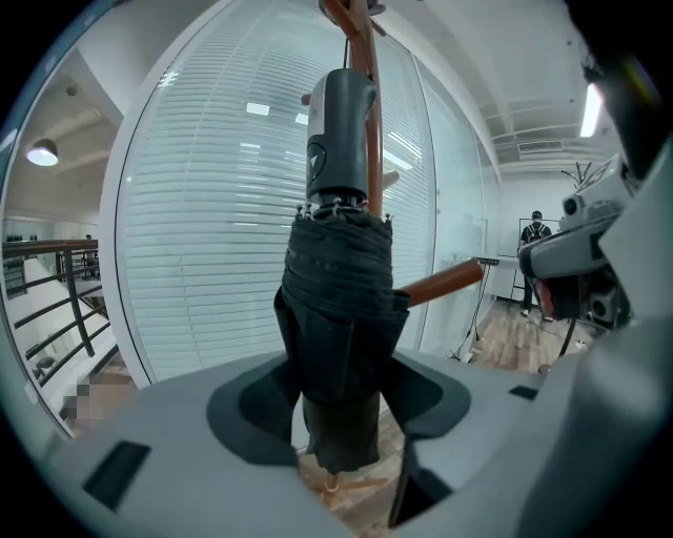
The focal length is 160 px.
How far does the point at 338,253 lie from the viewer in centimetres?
7.5

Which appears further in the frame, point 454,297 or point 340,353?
point 454,297

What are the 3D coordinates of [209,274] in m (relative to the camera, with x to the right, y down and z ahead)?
(-0.273, 0.012, 0.288)

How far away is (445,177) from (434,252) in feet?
1.410

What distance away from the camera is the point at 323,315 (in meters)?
0.070

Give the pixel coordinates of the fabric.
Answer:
(337,421)

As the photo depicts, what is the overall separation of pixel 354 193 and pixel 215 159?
14.76 inches

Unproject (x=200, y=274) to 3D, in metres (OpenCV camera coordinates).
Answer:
(-0.291, 0.012, 0.277)

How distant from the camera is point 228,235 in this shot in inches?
11.77

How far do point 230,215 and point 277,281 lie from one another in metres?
0.180

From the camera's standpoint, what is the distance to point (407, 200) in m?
0.547

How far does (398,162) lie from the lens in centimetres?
50.3

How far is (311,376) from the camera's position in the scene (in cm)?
8.2

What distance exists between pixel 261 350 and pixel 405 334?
1.972ft

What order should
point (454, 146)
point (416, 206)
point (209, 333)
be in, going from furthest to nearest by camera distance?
point (454, 146) → point (416, 206) → point (209, 333)

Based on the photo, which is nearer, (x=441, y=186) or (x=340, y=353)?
(x=340, y=353)

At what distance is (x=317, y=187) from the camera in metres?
0.086

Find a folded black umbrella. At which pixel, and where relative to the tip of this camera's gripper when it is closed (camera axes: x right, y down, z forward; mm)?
(337, 306), offset (-8, -37, -40)

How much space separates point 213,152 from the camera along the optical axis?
0.248 m
